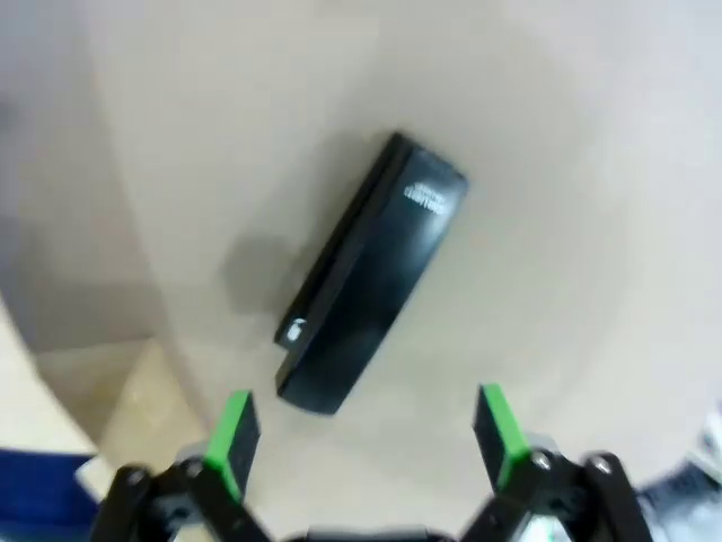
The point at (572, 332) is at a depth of 22.6 cm.
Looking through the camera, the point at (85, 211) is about 16.6 cm away.
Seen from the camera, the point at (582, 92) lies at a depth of 16.0 cm.
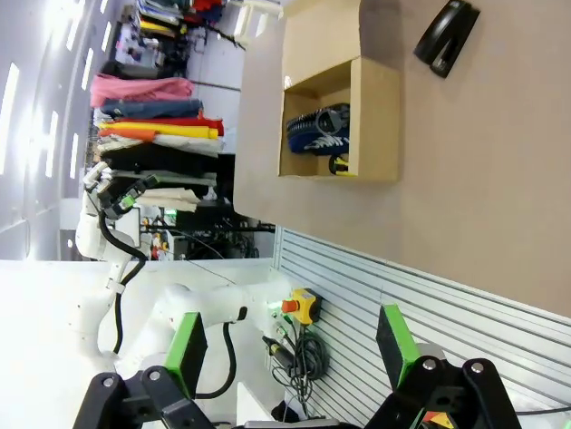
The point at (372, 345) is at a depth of 70.6 cm.
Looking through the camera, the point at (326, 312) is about 86.7 cm away.
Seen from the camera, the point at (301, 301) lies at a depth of 88.3 cm.
